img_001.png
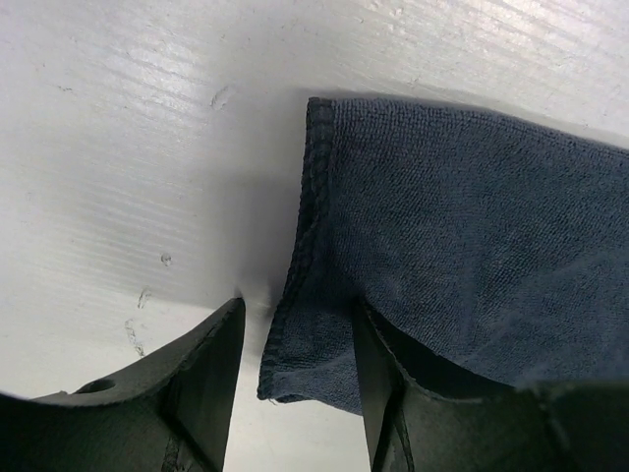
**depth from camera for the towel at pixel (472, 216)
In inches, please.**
4.9 inches

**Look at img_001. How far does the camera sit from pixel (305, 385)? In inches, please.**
6.7 inches

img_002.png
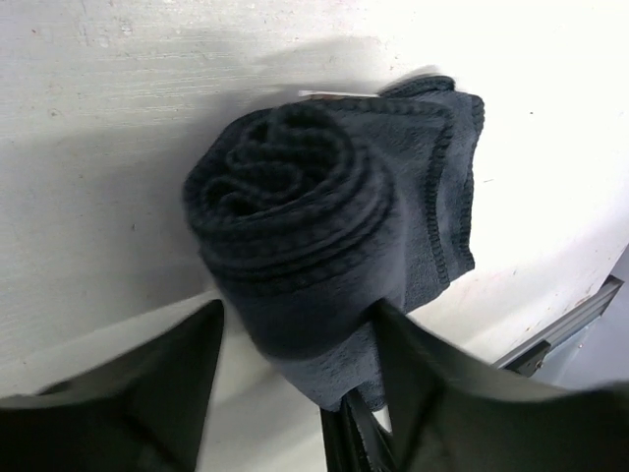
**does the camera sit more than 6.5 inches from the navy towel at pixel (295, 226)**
no

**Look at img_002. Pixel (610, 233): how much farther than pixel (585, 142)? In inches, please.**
6.6 inches

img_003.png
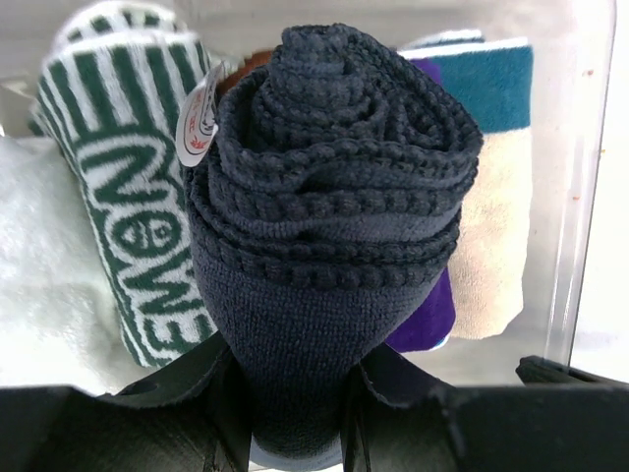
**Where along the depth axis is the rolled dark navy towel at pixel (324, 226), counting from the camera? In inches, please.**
2.8 inches

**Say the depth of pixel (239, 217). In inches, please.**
2.9 inches

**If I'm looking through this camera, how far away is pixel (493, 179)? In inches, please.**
9.0 inches

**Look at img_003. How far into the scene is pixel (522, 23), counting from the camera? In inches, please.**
11.2 inches

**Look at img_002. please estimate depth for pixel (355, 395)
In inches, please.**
7.1 inches

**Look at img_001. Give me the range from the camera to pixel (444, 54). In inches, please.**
3.9 inches

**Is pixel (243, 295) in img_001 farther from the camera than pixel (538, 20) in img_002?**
no

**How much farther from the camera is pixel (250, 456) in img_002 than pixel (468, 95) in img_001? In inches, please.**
5.7 inches

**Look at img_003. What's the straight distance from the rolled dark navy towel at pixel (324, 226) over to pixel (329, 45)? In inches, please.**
1.4 inches

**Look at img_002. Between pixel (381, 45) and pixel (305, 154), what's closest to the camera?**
pixel (305, 154)

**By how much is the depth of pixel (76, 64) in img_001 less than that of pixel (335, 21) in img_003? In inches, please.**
6.8 inches

